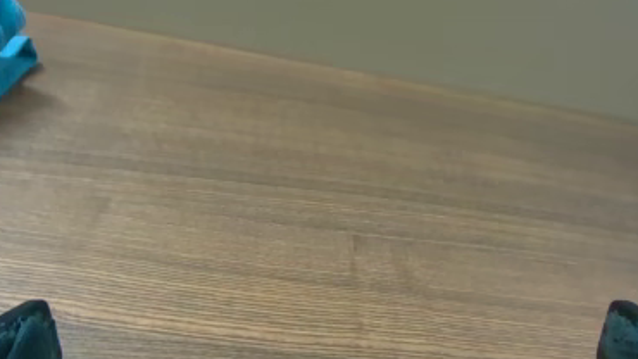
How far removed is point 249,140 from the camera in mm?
460

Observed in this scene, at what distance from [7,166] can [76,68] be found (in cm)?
15.1

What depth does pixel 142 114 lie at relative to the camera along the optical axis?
45.7cm

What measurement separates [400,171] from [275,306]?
0.188 meters

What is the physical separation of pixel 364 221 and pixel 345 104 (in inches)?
6.95

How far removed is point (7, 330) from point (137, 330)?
0.728 ft

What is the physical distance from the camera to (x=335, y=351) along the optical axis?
310 millimetres

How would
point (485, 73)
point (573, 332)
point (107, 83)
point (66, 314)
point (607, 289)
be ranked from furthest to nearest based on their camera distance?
point (485, 73) > point (107, 83) > point (607, 289) > point (573, 332) > point (66, 314)

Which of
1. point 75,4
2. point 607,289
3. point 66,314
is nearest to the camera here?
point 66,314

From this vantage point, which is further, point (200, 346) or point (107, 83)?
point (107, 83)

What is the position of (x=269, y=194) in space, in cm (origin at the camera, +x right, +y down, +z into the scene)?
(-3.5, 1.0, 40.8)

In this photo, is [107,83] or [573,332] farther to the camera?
[107,83]

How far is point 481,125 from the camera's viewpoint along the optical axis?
0.573 m

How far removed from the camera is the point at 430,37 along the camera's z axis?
1.957 ft

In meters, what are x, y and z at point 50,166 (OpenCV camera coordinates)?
(-0.181, -0.009, 0.382)

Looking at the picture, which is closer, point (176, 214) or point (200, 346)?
point (200, 346)

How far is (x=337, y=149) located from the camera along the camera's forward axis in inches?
18.75

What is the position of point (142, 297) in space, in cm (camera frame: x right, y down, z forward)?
(-9.6, 6.3, 31.2)

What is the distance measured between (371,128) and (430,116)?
82 millimetres

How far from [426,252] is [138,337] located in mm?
197

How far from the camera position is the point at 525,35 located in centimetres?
59.8

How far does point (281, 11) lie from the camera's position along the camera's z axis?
0.574 metres

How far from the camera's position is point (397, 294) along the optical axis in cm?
35.5
